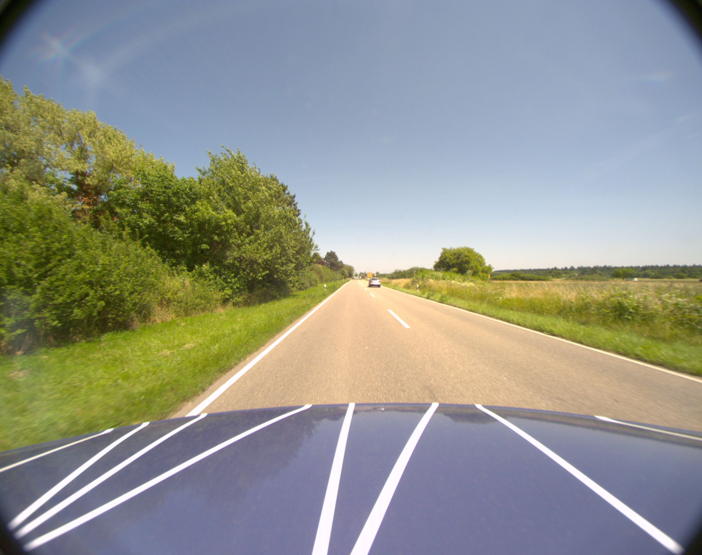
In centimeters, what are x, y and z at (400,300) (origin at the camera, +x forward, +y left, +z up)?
(1788, -346, -144)

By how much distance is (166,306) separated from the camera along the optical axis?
10.9m

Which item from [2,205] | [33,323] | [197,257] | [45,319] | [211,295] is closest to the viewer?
[33,323]

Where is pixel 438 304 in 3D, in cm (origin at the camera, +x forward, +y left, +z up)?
(1518, -532, -150)

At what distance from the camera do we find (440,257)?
118 feet

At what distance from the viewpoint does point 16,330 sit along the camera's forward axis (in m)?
5.62

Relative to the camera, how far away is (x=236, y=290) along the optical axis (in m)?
15.1

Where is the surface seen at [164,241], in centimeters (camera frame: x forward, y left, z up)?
(1288, 980, 204)

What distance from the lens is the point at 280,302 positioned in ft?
59.2

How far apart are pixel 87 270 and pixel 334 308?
9.18 meters

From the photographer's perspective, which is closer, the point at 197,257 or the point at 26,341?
the point at 26,341

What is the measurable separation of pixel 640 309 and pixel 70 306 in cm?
1443

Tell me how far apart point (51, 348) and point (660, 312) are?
1611cm

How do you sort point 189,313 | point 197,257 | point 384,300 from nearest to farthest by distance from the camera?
point 189,313 < point 197,257 < point 384,300

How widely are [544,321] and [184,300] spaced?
14887 millimetres

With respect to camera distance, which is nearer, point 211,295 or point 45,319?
point 45,319

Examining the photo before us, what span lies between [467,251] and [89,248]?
3563cm

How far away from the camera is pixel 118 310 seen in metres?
7.96

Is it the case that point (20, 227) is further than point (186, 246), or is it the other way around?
point (186, 246)

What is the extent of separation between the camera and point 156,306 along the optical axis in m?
9.70

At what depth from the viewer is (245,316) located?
40.8 ft

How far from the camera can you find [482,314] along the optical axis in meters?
10.6

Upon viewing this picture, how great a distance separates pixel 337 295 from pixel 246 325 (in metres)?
13.3
